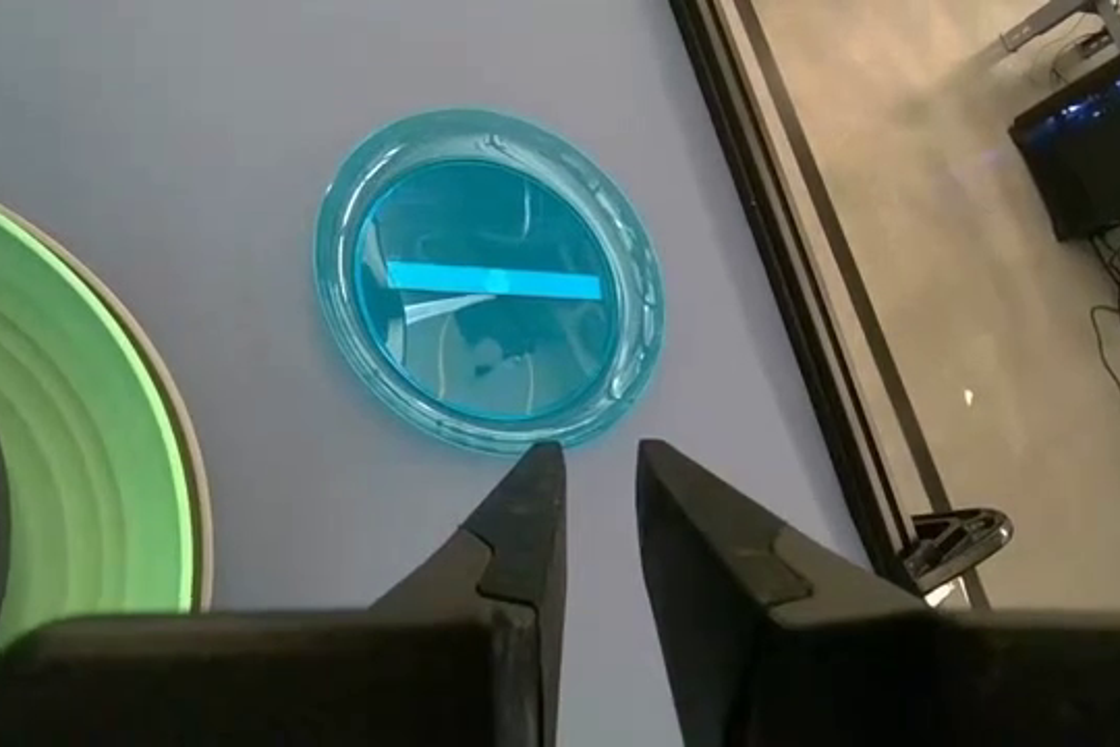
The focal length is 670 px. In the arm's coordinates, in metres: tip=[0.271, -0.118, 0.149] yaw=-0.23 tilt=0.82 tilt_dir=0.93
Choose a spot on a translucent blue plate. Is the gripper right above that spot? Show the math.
Translucent blue plate: at (488, 279)
Going straight down, the gripper lands at: (388, 569)
Error right in the image: about 0.034 m
Error up in the image: about 0.128 m
Image right, in the arm's axes = (cos(yaw), sin(yaw)) = (cos(-0.23), sin(-0.23)) = (0.974, -0.228)
Image up, in the arm's axes = (-sin(yaw), cos(yaw)) = (0.228, 0.974)
Move = error right * image right + error up * image up = 0.034 * (0.974, -0.228) + 0.128 * (0.228, 0.974) = (0.062, 0.117) m
Goal = tip + move = (0.271, -0.118) + (0.062, 0.117) = (0.333, -0.001) m
Distance to move = sqrt(0.062^2 + 0.117^2) = 0.132 m
Lined up (within 0.02 m)? 0.132 >= 0.02, so no
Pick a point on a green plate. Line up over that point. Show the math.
Green plate: at (102, 469)
Going straight down, the gripper lands at: (388, 569)
Error right in the image: about -0.094 m
Error up in the image: about 0.022 m
Image right, in the arm's axes = (cos(yaw), sin(yaw)) = (cos(-0.23), sin(-0.23)) = (0.974, -0.228)
Image up, in the arm's axes = (-sin(yaw), cos(yaw)) = (0.228, 0.974)
Move = error right * image right + error up * image up = -0.094 * (0.974, -0.228) + 0.022 * (0.228, 0.974) = (-0.087, 0.043) m
Goal = tip + move = (0.271, -0.118) + (-0.087, 0.043) = (0.184, -0.075) m
Distance to move = sqrt((-0.087)^2 + 0.043^2) = 0.097 m
Lined up already (within 0.02 m)? 0.097 >= 0.02, so no
